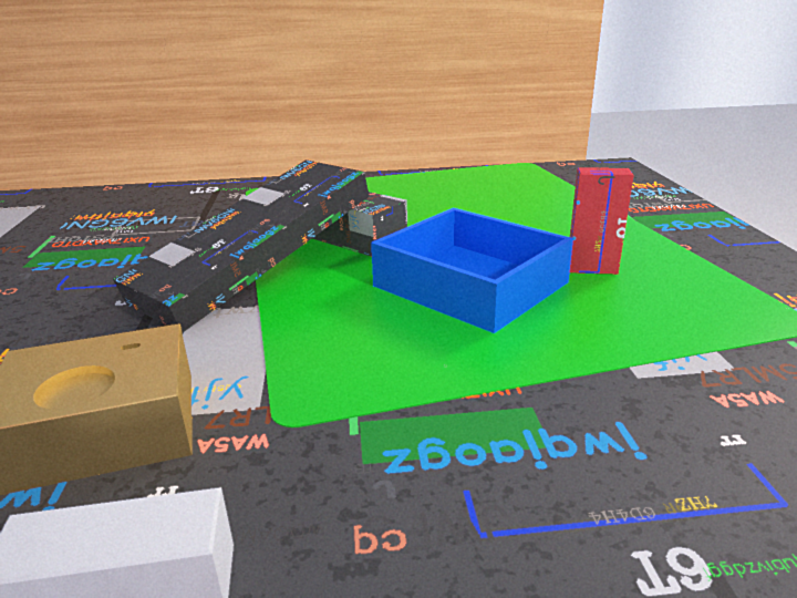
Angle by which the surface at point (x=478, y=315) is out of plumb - 0 degrees
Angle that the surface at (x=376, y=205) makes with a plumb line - 89 degrees
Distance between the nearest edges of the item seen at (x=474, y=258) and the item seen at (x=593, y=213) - 15 millimeters
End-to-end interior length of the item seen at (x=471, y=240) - 103 millimeters
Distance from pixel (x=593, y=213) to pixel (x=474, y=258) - 100 millimeters
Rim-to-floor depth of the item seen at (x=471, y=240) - 32 millimeters
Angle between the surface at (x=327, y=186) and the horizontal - 12 degrees
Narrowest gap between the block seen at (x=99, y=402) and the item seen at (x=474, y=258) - 157 millimeters
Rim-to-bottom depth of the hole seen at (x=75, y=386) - 5 millimeters
